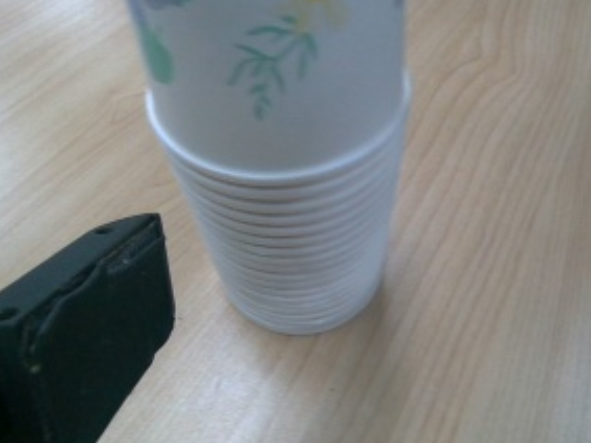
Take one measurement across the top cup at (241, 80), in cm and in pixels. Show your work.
Physical size: about 5.8 cm
Edges: (151, 80), (402, 80)
Apparent size = 402 - 151 = 251 px
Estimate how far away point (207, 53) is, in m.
0.09
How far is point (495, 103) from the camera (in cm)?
27.8
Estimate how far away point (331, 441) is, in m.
0.17
